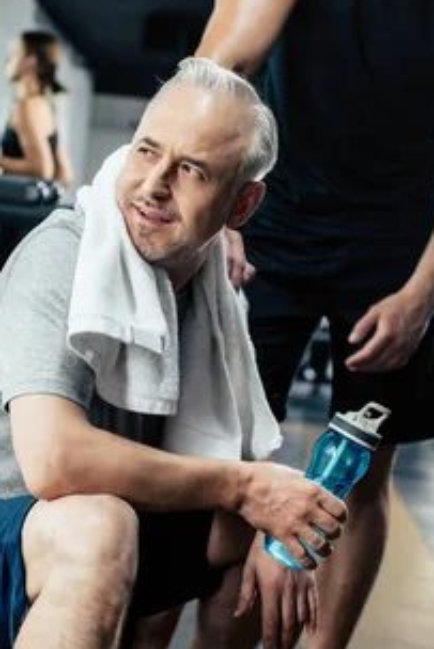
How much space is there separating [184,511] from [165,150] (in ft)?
1.42

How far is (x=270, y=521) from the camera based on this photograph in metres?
1.40

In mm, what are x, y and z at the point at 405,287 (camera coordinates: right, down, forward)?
(280, -55, 1876)

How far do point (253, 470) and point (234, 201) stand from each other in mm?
333

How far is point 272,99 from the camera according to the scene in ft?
6.67

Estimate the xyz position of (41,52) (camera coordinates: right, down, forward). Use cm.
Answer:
(-65, -101, 470)

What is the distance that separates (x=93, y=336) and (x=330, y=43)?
0.79 meters

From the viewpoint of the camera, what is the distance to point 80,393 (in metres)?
1.34

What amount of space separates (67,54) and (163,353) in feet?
37.6

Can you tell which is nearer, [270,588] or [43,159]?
[270,588]

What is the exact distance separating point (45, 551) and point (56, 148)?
3722mm

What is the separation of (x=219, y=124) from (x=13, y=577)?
0.56m

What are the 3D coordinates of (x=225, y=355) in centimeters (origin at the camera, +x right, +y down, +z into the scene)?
(1, 4, 159)

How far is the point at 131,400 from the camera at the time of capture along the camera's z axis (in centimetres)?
141

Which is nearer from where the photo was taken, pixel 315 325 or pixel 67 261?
pixel 67 261

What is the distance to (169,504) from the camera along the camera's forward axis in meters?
1.37

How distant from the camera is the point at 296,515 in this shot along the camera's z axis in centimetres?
138

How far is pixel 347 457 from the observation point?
143 centimetres

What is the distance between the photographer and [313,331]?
203 centimetres

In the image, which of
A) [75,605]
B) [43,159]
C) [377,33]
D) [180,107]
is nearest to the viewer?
[75,605]

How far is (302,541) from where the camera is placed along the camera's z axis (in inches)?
54.6

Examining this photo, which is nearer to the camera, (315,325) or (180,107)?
(180,107)

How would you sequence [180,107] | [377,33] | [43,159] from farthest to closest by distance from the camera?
[43,159]
[377,33]
[180,107]
